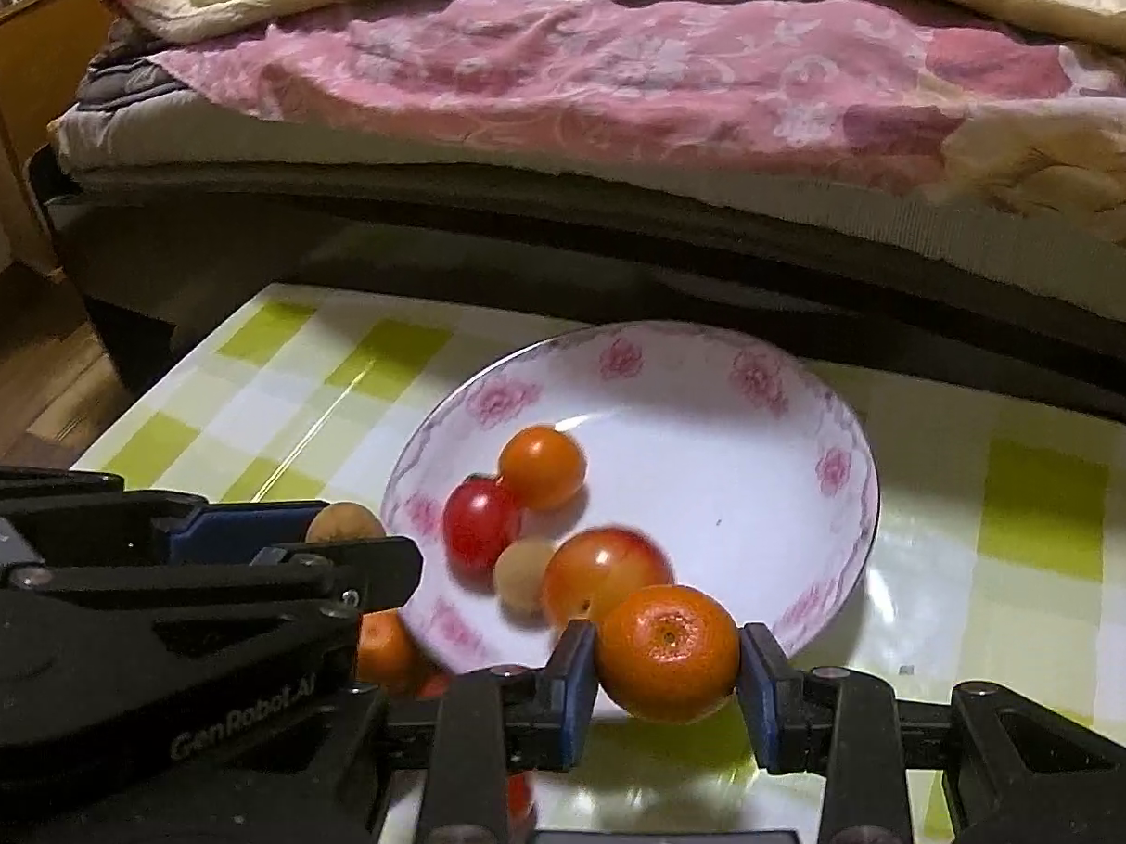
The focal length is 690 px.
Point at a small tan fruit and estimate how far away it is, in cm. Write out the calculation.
Location: (523, 567)
Edges: (512, 611), (528, 538)
Size in the image = √((528 - 512)² + (611 - 538)²) = 75 px
True size ≈ 2.6 cm
Depth = focal length · true size / size in the image = 690 · 2.6 / 75 = 23.9 cm
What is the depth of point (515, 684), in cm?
10.1
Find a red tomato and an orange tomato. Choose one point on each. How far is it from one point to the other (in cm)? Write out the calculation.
Red tomato: at (478, 524), depth ≈ 24.6 cm
Orange tomato: at (543, 466), depth ≈ 25.8 cm
Difference across the image ≈ 3.1 cm
Depth difference = 25.8 - 24.6 = 1.2 cm
Distance = √(difference across the image² + depth difference²) = √(3.1² + 1.2²) = 3.3 cm
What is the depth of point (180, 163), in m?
0.441
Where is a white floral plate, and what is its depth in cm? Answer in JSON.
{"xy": [732, 364], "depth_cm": 29.8}
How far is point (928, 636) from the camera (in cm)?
23.3
